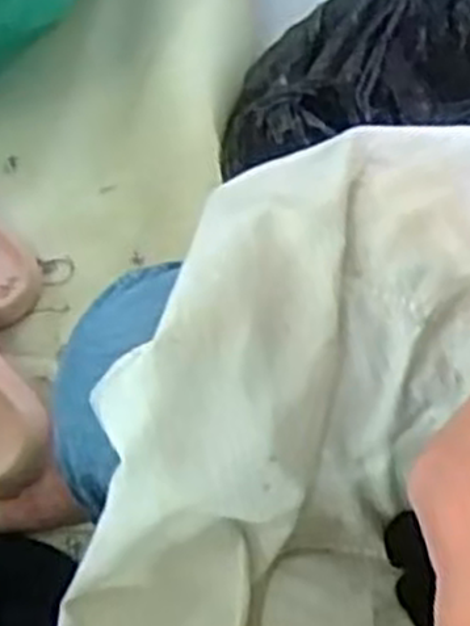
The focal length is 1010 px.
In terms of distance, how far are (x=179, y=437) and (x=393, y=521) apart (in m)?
0.13

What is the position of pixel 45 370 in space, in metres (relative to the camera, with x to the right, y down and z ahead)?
(-0.168, 0.051, 0.887)

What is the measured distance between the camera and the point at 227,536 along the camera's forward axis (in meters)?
0.42

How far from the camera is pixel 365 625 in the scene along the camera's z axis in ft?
1.37

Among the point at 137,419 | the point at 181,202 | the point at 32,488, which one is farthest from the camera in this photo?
the point at 181,202

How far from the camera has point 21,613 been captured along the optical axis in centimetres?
73.1

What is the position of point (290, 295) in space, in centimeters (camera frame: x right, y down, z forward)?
(2.2, -0.7, 39.8)

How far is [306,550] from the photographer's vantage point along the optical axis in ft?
1.45

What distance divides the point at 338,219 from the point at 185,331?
90mm

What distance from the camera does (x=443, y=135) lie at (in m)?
0.49

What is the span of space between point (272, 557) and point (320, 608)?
0.03 meters

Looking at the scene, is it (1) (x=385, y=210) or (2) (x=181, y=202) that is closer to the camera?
(1) (x=385, y=210)

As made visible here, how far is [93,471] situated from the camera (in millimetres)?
439

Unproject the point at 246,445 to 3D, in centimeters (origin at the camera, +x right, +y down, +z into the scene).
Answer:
(0.4, 5.0, 38.5)

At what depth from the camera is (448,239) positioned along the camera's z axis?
423 mm

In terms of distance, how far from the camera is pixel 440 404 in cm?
41.2

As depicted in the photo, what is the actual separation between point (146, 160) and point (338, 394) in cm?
60.2

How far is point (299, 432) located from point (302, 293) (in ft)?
0.18

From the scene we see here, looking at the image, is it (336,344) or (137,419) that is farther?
(336,344)

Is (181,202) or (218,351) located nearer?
(218,351)

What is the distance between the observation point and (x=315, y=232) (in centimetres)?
41.2

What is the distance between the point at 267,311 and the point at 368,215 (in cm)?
7.0

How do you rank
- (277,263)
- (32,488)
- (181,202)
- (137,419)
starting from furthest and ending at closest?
(181,202), (32,488), (277,263), (137,419)
